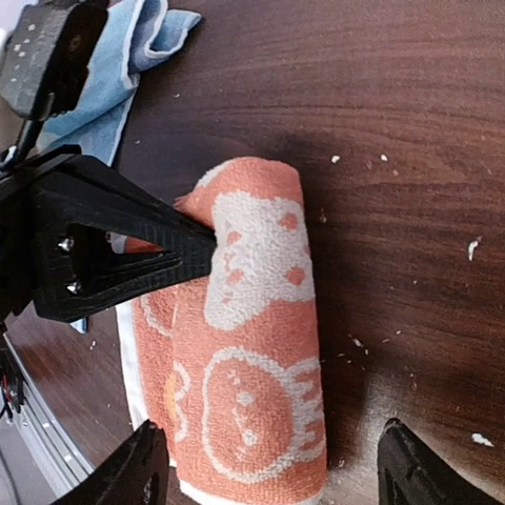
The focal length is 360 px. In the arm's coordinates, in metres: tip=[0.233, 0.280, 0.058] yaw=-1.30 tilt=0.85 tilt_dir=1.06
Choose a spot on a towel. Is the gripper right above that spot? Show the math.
Towel: at (221, 365)
Spot straight below the gripper: (316, 418)
Offset right in the picture ~ -0.028 m
Offset up in the picture ~ 0.018 m
Picture right, in the arm's axes = (cos(yaw), sin(yaw)) = (cos(-1.30), sin(-1.30)) = (0.267, -0.964)
Picture up, in the arm's axes = (-sin(yaw), cos(yaw)) = (0.964, 0.267)
Move = offset right * picture right + offset up * picture up = -0.028 * (0.267, -0.964) + 0.018 * (0.964, 0.267) = (0.010, 0.032) m
Target = tip + move = (0.233, 0.280) + (0.010, 0.032) = (0.243, 0.312) m
Length of the move = sqrt(0.010**2 + 0.032**2) = 0.034 m
Lined up (within 0.02 m)? 0.034 >= 0.02, so no
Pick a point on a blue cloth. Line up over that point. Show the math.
Blue cloth: at (144, 32)
Spot straight below the gripper: (316, 418)
Offset right in the picture ~ -0.132 m
Offset up in the picture ~ 0.239 m
Picture right, in the arm's axes = (cos(yaw), sin(yaw)) = (cos(-1.30), sin(-1.30)) = (0.267, -0.964)
Picture up, in the arm's axes = (-sin(yaw), cos(yaw)) = (0.964, 0.267)
Move = offset right * picture right + offset up * picture up = -0.132 * (0.267, -0.964) + 0.239 * (0.964, 0.267) = (0.195, 0.191) m
Target = tip + move = (0.233, 0.280) + (0.195, 0.191) = (0.428, 0.471) m
Length of the move = sqrt(0.195**2 + 0.191**2) = 0.273 m
Lined up before moving (within 0.02 m)? 0.273 >= 0.02, so no
